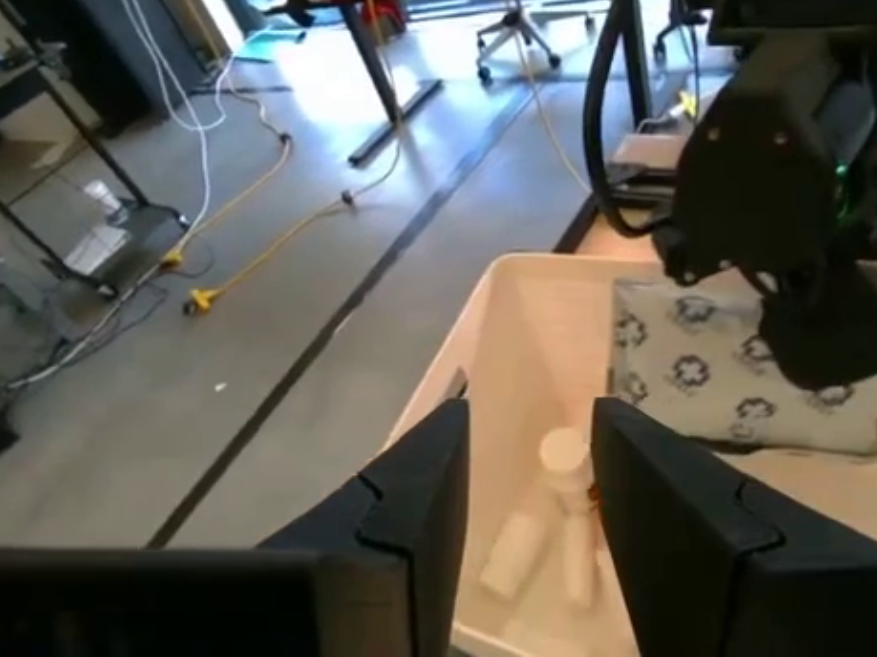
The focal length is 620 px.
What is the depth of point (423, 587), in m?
0.065
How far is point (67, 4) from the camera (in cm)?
332.1
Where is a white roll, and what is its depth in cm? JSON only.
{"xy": [522, 535], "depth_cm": 55.5}
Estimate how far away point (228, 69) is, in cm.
441.2
